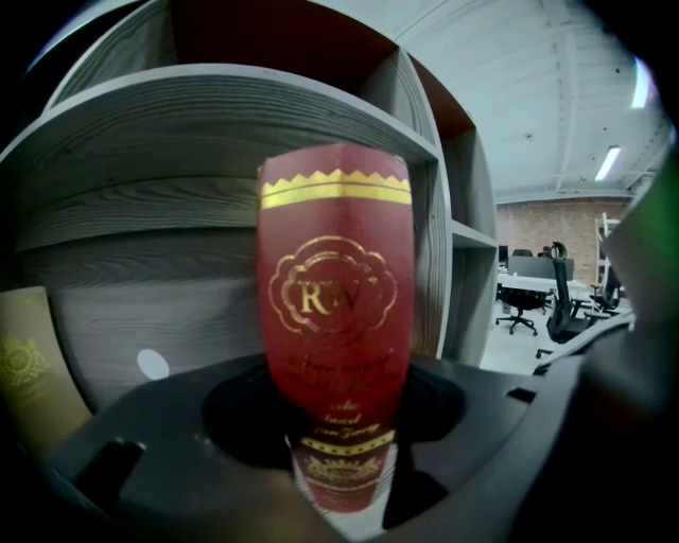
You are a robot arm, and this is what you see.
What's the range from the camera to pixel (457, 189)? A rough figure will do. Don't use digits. Two hundred eighty-seven millimetres.
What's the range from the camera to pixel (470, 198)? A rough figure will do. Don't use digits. Two hundred sixty-six millimetres.
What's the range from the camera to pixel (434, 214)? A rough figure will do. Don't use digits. One hundred twenty-one millimetres.
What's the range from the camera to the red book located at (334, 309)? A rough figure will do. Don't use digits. Forty-five millimetres.
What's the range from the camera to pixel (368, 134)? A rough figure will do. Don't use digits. Eighty-nine millimetres.
